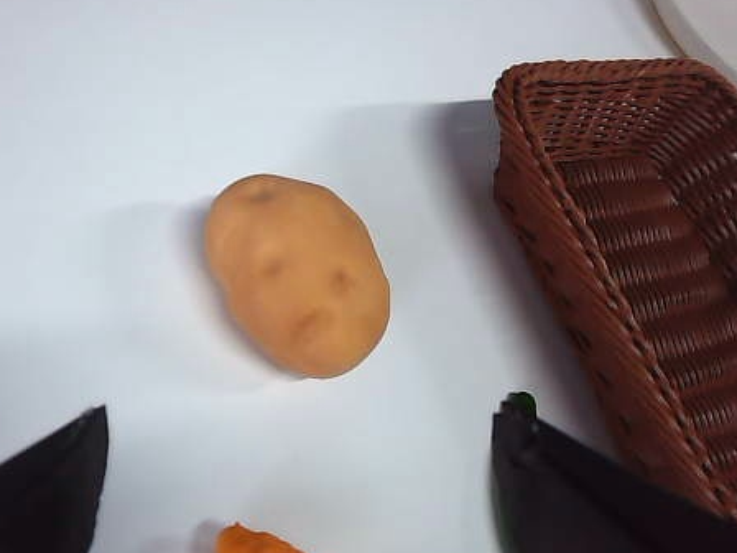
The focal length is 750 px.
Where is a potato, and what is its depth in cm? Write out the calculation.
Location: (298, 277)
Endpoints: (253, 174), (343, 374)
Size in the image = √((343 - 253)² + (374 - 174)²) = 219 px
Real size ≈ 9.2 cm
Depth = focal length × real size / size in the image = 750 × 9.2 / 219 = 31.5 cm
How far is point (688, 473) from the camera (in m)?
0.297
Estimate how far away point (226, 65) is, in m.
0.409
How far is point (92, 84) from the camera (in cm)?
37.1
